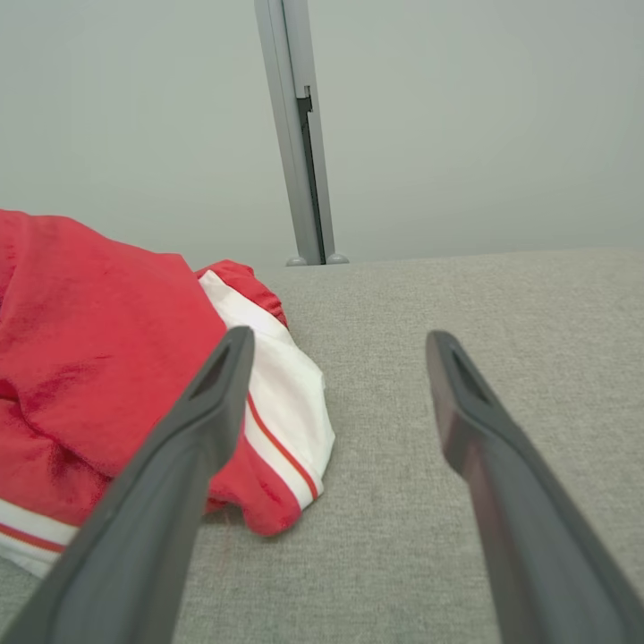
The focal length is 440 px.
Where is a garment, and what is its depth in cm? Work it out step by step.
Location: (44, 349)
Edges: (16, 564), (102, 236)
Apparent span = sqrt((102 - 16)**2 + (564 - 236)**2) = 339 px
Real span ~ 16.1 cm
Distance from the camera = focal length * real span / apparent span = 440 * 16.1 / 339 = 20.9 cm
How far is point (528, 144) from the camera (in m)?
0.61
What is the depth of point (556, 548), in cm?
6.0
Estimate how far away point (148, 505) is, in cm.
6.2
